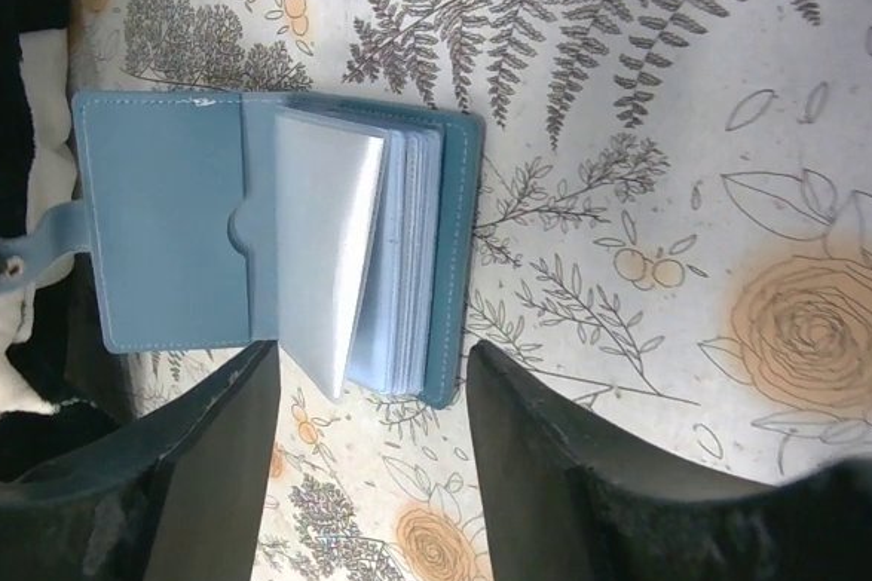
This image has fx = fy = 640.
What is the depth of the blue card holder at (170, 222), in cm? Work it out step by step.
Physical size ≈ 10.3 cm
Edges: (221, 346), (258, 93)
Size in the image = √((258 - 221)² + (346 - 93)²) = 256 px
Depth = focal length × physical size / size in the image = 640 × 10.3 / 256 = 25.8 cm
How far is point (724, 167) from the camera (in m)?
0.160
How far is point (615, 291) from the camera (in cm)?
18.7
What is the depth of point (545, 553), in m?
0.079
